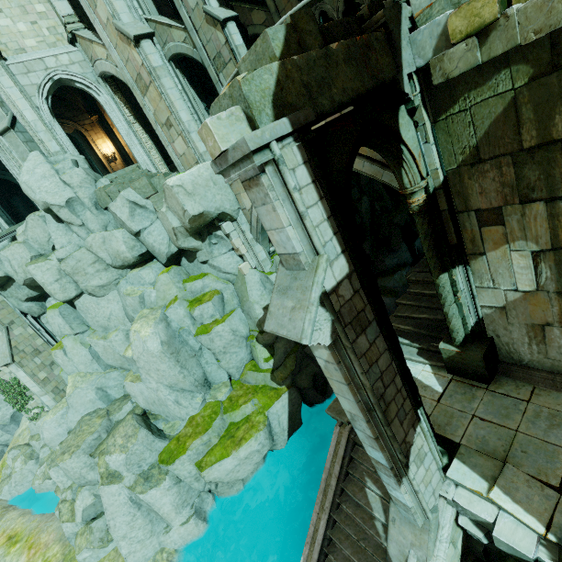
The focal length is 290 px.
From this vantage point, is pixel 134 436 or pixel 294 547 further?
pixel 134 436

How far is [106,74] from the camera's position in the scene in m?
14.6

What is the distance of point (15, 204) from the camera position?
26052 mm

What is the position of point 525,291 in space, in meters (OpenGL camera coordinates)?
(4.95, -0.22, -5.99)

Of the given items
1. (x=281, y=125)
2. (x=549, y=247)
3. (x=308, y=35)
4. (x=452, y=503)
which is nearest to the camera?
(x=281, y=125)

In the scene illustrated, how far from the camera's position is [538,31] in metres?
3.89

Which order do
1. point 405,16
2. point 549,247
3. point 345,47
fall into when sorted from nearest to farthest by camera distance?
point 345,47 → point 405,16 → point 549,247

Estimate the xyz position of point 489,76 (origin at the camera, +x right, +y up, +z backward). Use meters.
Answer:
(3.19, 3.12, -4.54)

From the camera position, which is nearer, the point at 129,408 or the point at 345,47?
the point at 345,47

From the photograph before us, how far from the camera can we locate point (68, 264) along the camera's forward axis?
47.6ft

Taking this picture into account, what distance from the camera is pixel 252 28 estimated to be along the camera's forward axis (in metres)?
18.8

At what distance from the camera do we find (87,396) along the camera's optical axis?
1637 centimetres

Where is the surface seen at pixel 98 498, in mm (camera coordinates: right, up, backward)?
(-8921, -10623, -14241)

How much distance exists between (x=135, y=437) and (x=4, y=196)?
2690 cm

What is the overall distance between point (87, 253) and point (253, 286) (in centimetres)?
865

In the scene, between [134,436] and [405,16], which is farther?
[134,436]

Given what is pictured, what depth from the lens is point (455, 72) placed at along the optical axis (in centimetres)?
463

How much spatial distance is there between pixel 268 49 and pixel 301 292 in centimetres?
298

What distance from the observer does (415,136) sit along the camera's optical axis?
18.1 ft

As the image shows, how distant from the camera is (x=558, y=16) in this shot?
3709 millimetres

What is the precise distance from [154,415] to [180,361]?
3.33 metres

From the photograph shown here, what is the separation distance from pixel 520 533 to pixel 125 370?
18.4 meters

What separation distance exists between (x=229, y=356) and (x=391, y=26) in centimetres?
1396
